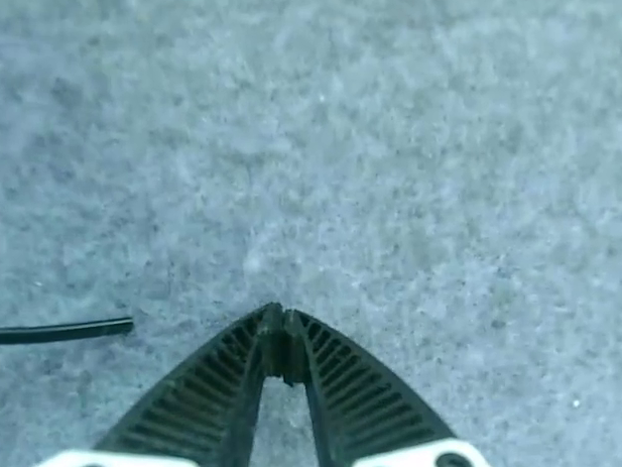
Query: Tell me the distance from the viewpoint to the point at 64,289. Reply in plain English.
Result: In camera coordinates, the point at 64,289 has a depth of 13.0 centimetres.
Query: How far would I have to move to get from the point at 46,299 to the point at 586,124 in a straight line? Reply in plain English.
Result: A straight line from the point at 46,299 to the point at 586,124 would be 16.7 centimetres long.
Query: What is the depth value of the point at 46,299? Reply in plain English.
Result: The camera is separated from the point at 46,299 by 13.0 centimetres.
Query: What depth does the camera see the point at 14,440 at? Reply in plain English.
Result: The image puts the point at 14,440 at a depth of 12.6 centimetres.
Query: If you stretched a string from the point at 64,289 straight to the point at 599,312, how long would it be? Reply in plain English.
Result: The straight-line distance between the point at 64,289 and the point at 599,312 is 15.5 centimetres.
Query: For this image, is the point at 491,226 less than 7.1 centimetres away from the camera?
Result: No.
